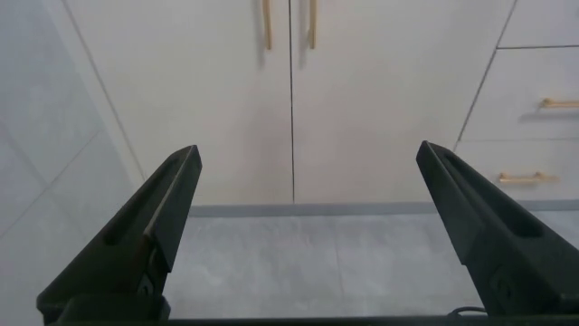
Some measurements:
**Question:** Determine whether the double cupboard doors at column 291, row 100 or the grey floor at column 298, row 263 is closer to the camera.
Options: the grey floor | the double cupboard doors
**Answer:** the double cupboard doors

**Question:** the camera and pixel column 240, row 133 more than 30 centimetres apart?
Options: Yes | No
**Answer:** Yes

**Question:** Do you think pixel column 204, row 293 or pixel column 6, row 53 is closer to the camera?
Options: pixel column 204, row 293 | pixel column 6, row 53
**Answer:** pixel column 6, row 53

**Question:** how much further back is pixel column 300, row 232 compared to pixel column 15, row 239
Options: 48 centimetres | 95 centimetres | 68 centimetres
**Answer:** 48 centimetres

